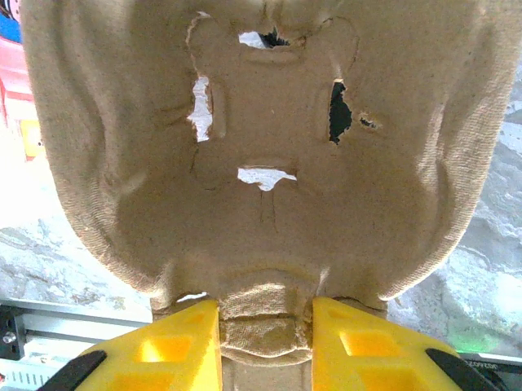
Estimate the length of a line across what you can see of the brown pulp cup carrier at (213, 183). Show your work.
True size ≈ 9.8 cm
Opposite edges: (55, 183), (482, 183)
Size in pixels = 482 - 55 = 427 px
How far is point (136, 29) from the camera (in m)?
0.08
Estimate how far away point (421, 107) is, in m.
0.07
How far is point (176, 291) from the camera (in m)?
0.09
